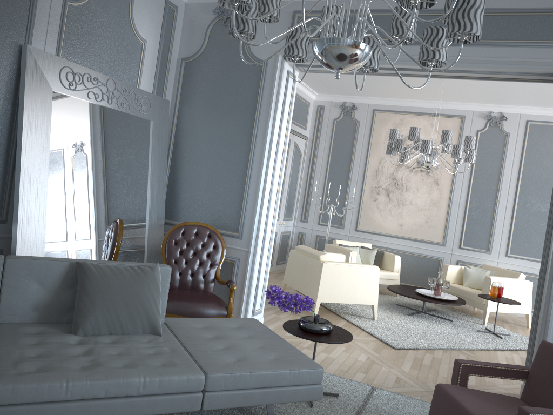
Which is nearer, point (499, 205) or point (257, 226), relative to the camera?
point (257, 226)

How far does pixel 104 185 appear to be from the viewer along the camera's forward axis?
3383mm

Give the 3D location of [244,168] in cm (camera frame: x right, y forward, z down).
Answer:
(-26, 387, -24)

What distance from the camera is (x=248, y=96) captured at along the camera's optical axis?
3.88 meters

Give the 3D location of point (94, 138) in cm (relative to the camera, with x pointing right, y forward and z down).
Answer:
(-125, 328, -41)

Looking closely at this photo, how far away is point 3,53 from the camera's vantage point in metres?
2.68

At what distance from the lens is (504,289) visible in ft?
18.0

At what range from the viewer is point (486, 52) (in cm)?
322

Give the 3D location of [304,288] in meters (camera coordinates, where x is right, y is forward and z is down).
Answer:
(0.28, 4.88, 0.91)

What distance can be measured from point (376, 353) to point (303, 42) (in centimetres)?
262

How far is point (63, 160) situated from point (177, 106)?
1.32 m

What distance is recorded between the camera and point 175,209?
4103 mm

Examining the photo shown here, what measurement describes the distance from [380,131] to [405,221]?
4.53 feet

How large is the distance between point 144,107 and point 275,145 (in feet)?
3.51

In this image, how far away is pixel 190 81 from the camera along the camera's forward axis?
13.4 ft

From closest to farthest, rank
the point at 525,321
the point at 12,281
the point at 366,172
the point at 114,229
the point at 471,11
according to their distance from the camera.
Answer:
the point at 471,11 → the point at 12,281 → the point at 114,229 → the point at 525,321 → the point at 366,172

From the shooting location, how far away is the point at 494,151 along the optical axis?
6.51 meters

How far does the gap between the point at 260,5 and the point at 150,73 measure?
2005 millimetres

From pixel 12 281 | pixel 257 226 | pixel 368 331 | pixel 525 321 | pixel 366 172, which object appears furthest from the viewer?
pixel 366 172

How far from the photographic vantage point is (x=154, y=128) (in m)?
3.87

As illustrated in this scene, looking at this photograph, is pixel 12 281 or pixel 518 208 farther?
pixel 518 208

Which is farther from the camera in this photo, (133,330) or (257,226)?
(257,226)

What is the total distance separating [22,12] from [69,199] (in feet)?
3.72
